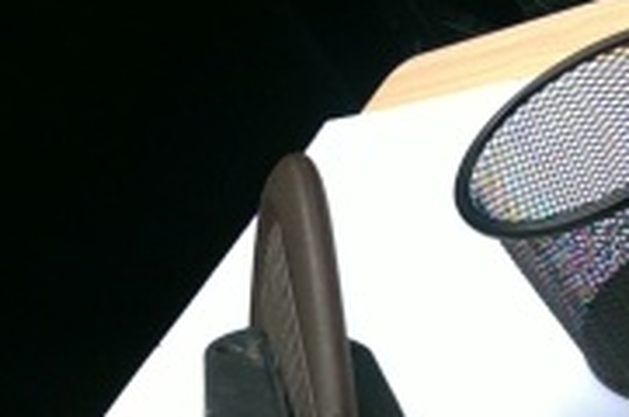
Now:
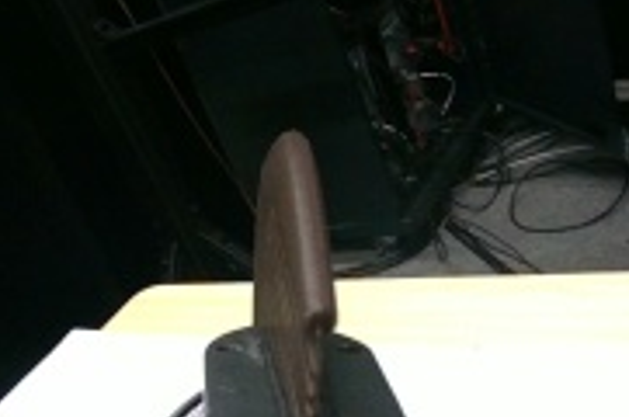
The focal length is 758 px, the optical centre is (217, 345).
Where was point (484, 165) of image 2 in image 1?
out of view
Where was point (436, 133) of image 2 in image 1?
out of view
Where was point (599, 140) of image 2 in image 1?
out of view
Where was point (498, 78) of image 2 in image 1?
out of view
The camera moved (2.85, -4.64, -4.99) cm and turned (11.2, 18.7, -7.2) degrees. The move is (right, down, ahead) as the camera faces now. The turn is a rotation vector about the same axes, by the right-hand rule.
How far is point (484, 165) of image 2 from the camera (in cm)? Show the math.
In image 1: out of view, so can't triangulate
Depth by eye ≈ 198.1 cm
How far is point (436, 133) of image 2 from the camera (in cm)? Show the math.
In image 1: out of view, so can't triangulate
Depth by eye ≈ 193.3 cm
